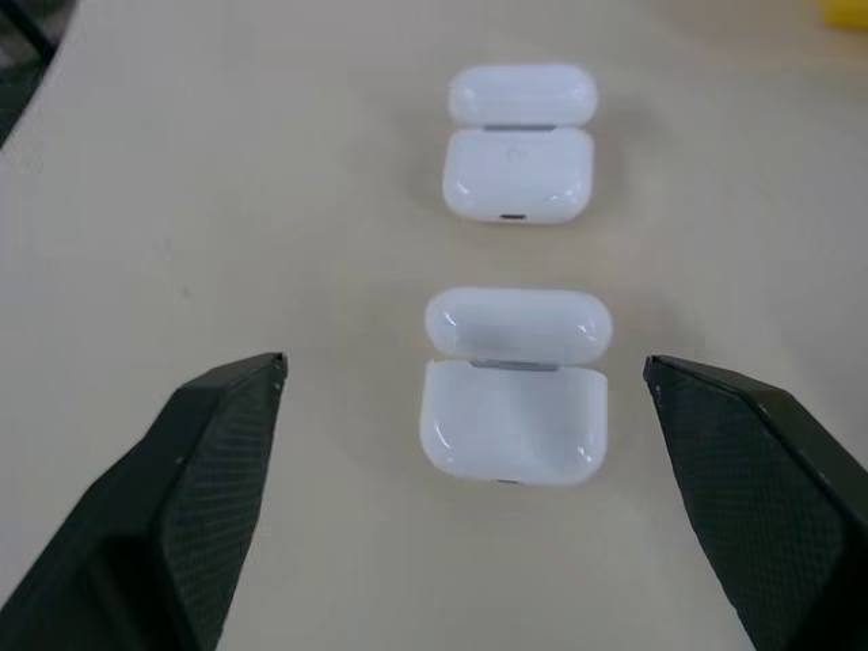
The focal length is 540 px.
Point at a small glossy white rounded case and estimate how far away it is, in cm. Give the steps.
Pixel: (520, 159)
Edge pixels: (451, 138), (593, 147)
Size in the image = sqrt((593 - 451)^2 + (147 - 138)^2) = 142 px
Actual size ≈ 4.3 cm
Depth = focal length * actual size / size in the image = 540 * 4.3 / 142 = 16.4 cm
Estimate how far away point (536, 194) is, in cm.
15.0
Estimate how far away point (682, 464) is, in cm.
8.8
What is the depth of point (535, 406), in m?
0.127
